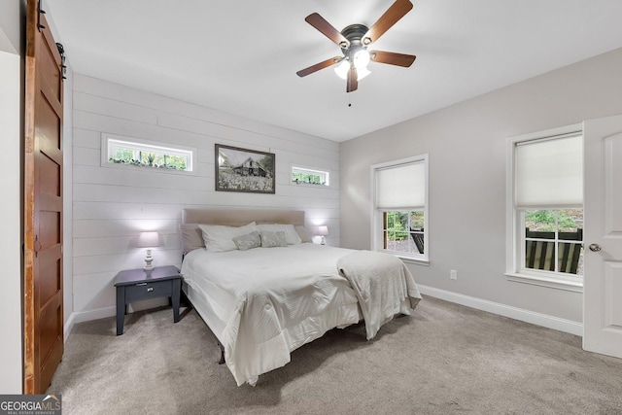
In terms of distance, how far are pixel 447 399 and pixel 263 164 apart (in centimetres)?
367

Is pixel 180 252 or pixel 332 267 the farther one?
pixel 180 252

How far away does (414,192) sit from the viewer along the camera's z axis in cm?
405

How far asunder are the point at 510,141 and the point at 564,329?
2079mm

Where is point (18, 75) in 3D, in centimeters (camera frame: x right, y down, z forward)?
(-148, -67, 128)

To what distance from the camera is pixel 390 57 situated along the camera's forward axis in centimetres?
212

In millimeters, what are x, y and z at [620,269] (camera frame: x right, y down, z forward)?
(2617, 526, 2133)

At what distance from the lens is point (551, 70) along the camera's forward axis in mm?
2678

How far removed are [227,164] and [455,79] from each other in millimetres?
3192

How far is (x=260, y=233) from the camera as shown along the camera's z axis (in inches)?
141

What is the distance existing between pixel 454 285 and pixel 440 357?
1.64m

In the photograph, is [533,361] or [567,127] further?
[567,127]

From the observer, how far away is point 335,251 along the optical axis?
3.27 metres

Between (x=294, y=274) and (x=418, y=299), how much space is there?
1.63m

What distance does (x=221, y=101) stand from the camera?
352 centimetres

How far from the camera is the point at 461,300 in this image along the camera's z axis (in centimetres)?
337

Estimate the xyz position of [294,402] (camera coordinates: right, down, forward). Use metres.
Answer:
(-0.10, 1.22, 1.58)

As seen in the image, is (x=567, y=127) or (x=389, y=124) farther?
(x=389, y=124)

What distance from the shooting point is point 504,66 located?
2.61 metres

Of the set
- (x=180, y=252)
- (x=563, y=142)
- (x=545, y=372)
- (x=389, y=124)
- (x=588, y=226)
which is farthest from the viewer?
(x=389, y=124)

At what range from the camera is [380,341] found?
236 cm

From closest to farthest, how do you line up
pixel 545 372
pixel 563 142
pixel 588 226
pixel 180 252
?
pixel 545 372
pixel 588 226
pixel 563 142
pixel 180 252

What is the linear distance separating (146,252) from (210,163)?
4.76ft
